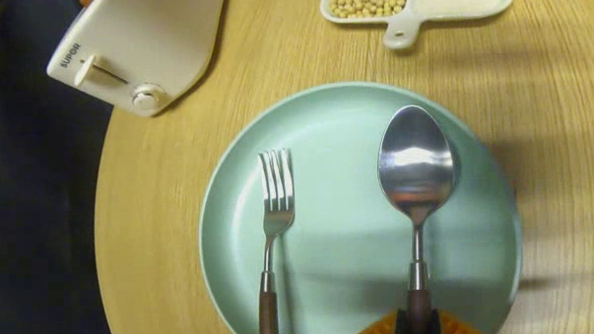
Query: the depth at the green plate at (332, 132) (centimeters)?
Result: It's roughly 22.2 centimeters from the lens.
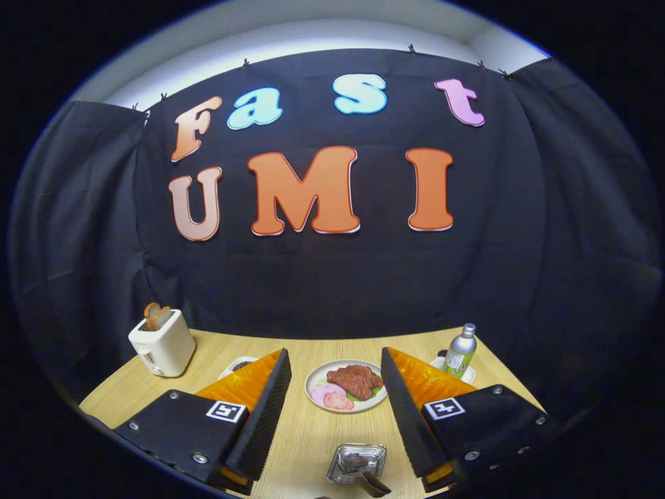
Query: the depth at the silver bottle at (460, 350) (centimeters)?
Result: It's roughly 39.3 centimeters from the lens.
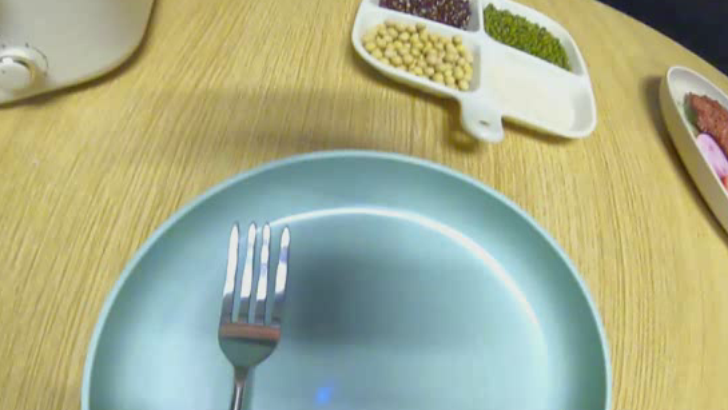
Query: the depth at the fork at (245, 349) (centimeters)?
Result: It's roughly 15.8 centimeters from the lens.
